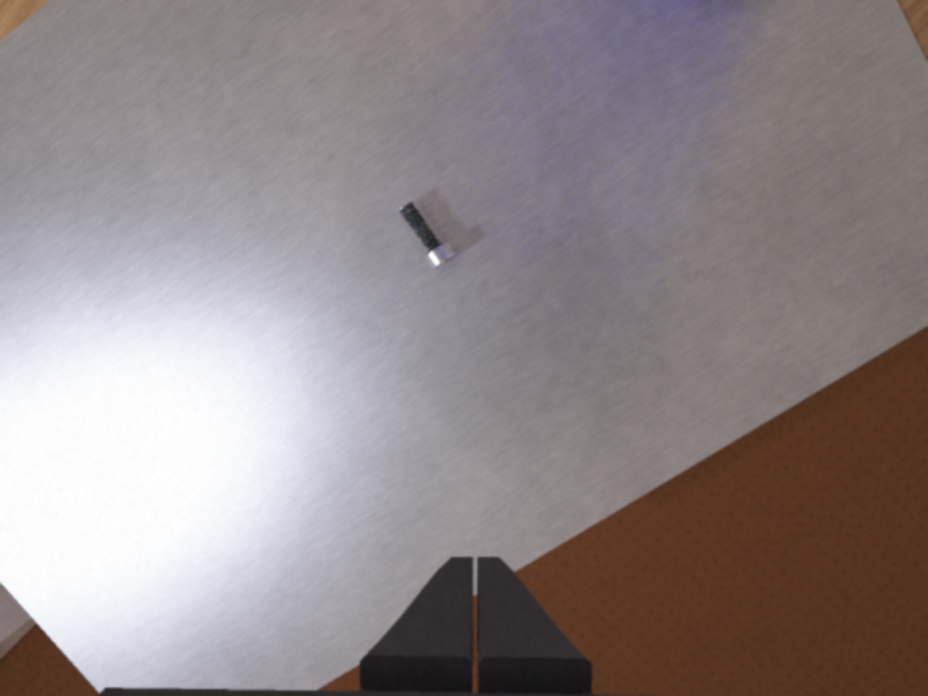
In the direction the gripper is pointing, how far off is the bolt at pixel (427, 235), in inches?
6.8 inches
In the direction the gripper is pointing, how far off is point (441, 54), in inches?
7.2 inches
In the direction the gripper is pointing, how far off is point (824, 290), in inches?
7.3 inches
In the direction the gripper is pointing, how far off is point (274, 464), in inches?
7.3 inches
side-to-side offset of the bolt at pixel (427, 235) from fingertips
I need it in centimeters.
left 2.7 centimeters
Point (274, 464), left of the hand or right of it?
left
